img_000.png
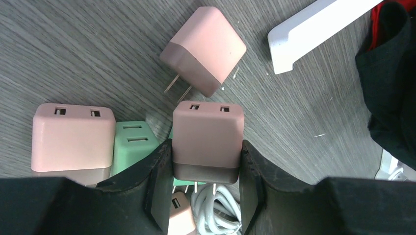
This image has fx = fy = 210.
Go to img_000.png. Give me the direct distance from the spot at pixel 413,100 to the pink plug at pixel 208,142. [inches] roughly 12.0 inches
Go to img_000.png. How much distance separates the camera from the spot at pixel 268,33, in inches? It's about 7.1 inches away.
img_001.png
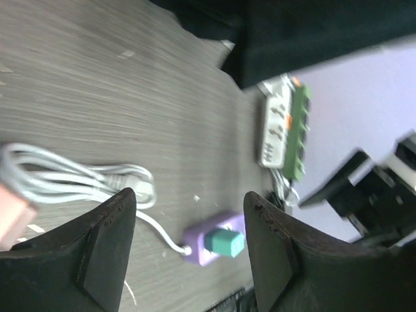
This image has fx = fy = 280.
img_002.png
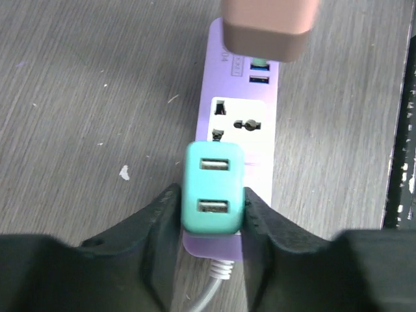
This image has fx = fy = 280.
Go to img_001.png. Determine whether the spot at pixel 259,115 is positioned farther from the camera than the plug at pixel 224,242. Yes
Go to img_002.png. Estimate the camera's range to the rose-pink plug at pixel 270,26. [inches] I'd say 3.1 inches.
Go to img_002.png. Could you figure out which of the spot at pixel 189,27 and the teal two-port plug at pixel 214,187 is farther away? Looks like the spot at pixel 189,27.
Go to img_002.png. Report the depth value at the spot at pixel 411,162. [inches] The depth is 8.4 inches.
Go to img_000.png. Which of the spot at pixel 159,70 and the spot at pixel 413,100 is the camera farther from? I'd go with the spot at pixel 413,100.
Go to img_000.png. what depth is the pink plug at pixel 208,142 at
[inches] Around 4.7 inches.
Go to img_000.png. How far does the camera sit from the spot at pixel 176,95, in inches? 6.5 inches from the camera.
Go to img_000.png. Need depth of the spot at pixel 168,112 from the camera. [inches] Roughly 6.6 inches.
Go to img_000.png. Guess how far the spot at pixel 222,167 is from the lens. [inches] Estimated at 4.8 inches.
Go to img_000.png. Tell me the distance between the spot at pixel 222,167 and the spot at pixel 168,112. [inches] Roughly 2.7 inches.
